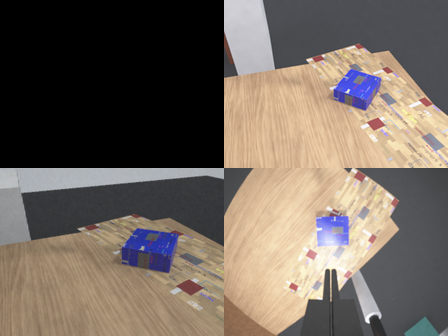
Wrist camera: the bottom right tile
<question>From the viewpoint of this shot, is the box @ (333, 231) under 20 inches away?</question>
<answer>yes</answer>
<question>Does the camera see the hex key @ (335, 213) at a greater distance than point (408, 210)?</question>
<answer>no</answer>
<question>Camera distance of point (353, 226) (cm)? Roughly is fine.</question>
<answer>about 45 centimetres</answer>
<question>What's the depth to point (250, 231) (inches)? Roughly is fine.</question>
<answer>about 17 inches</answer>
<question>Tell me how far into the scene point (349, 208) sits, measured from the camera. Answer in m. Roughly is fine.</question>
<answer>about 0.43 metres</answer>
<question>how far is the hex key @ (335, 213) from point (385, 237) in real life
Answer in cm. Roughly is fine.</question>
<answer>about 22 centimetres</answer>
